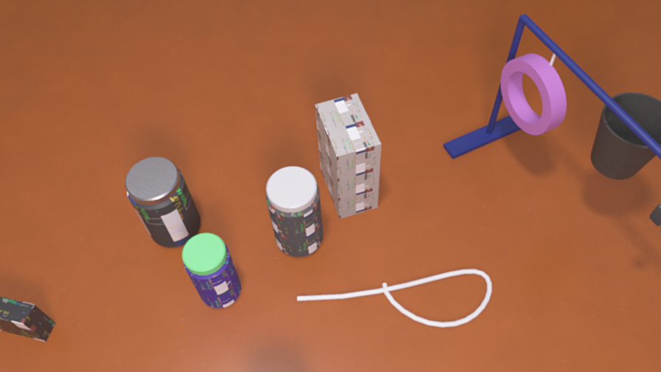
Question: Camera distance of the point at (x=558, y=347)? Answer in a sentence.
Answer: The camera is separated from the point at (x=558, y=347) by 805 millimetres.

Question: Camera distance of the box at pixel (x=348, y=155)? Answer in a sentence.
Answer: The camera is separated from the box at pixel (x=348, y=155) by 798 millimetres.

Question: Camera distance of the jar at pixel (x=295, y=211)? Answer in a sentence.
Answer: The camera is separated from the jar at pixel (x=295, y=211) by 785 millimetres.

Question: Camera distance of the point at (x=646, y=302)? Answer in a sentence.
Answer: The camera is separated from the point at (x=646, y=302) by 836 millimetres.

Question: Camera distance of the point at (x=555, y=94)? Answer in a sentence.
Answer: The camera is separated from the point at (x=555, y=94) by 774 millimetres.

Question: Camera distance of the point at (x=312, y=252)? Answer in a sentence.
Answer: The camera is separated from the point at (x=312, y=252) by 889 millimetres.

Question: How far away does the point at (x=333, y=142) sit from the point where this was shot? Answer in a sentence.
Answer: The range from the camera to the point at (x=333, y=142) is 804 millimetres.

